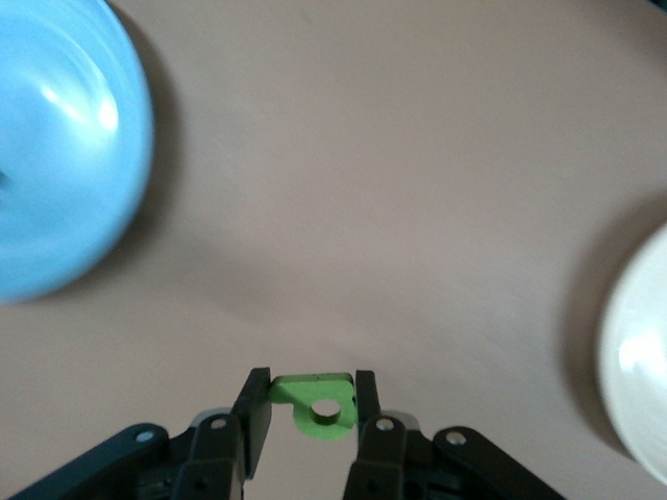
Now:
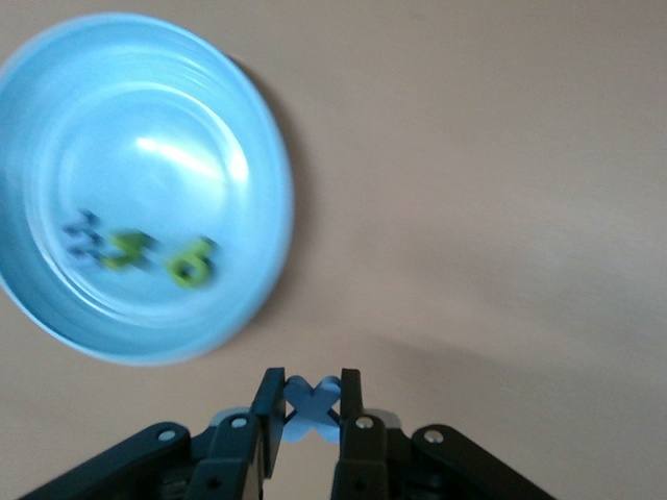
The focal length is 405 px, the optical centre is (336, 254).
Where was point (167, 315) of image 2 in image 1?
[3, 255]
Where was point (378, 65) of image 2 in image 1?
[263, 50]
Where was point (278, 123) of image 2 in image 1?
[158, 84]
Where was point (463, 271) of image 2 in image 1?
[312, 257]
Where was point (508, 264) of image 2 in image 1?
[354, 257]
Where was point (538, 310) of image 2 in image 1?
[375, 305]
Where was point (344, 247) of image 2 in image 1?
[203, 216]
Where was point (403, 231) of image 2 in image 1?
[263, 210]
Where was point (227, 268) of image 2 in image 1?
[79, 216]
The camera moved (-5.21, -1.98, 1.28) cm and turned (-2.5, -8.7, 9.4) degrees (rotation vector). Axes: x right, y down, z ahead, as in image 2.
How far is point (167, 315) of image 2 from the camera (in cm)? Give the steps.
Same point in image 1: (3, 255)
Lens distortion: small
Corrected for the turn = (3, 255) rotated by (2.5, 8.7, -9.4) degrees = (98, 282)
Parallax in x = 98 - 167 = -69 px
Pixels from centre = 98 - 336 = -238 px
Depth = (focal length · move right - pixels from centre · move ahead) / parallax = (405 · (-5.21) - (-238) · 1.28) / (-69) = (-2110.05 - (-304.64)) / (-69) = -1805.41 / (-69) = 26.2 cm
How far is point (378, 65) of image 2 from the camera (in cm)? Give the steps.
Same point in image 1: (263, 50)
Lens distortion: small
Corrected for the turn = (263, 50) rotated by (2.5, 8.7, -9.4) degrees = (290, 42)
Parallax in x = 290 - 378 = -88 px
Pixels from centre = 290 - 336 = -46 px
Depth = (focal length · move right - pixels from centre · move ahead) / parallax = (405 · (-5.21) - (-46) · 1.28) / (-88) = (-2110.05 - (-58.88)) / (-88) = -2051.17 / (-88) = 23.3 cm
